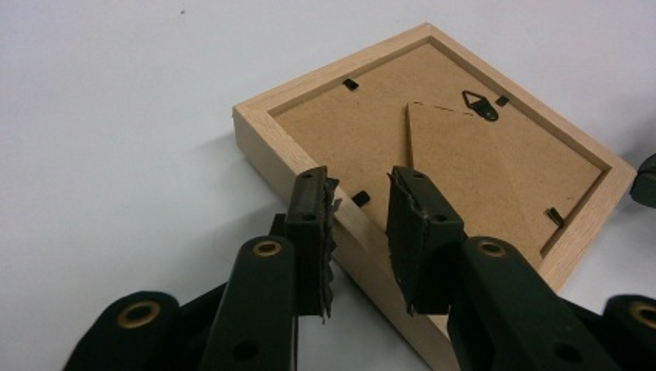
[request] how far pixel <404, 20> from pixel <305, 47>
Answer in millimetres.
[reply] Approximately 82 millimetres
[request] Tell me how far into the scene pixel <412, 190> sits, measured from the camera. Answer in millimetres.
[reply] Approximately 82 millimetres
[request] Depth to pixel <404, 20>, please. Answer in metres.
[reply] Approximately 0.235 metres
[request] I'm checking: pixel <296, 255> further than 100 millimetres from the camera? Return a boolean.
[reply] False
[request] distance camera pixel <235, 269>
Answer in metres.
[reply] Approximately 0.063 metres
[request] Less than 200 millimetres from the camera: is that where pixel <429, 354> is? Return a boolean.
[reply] True
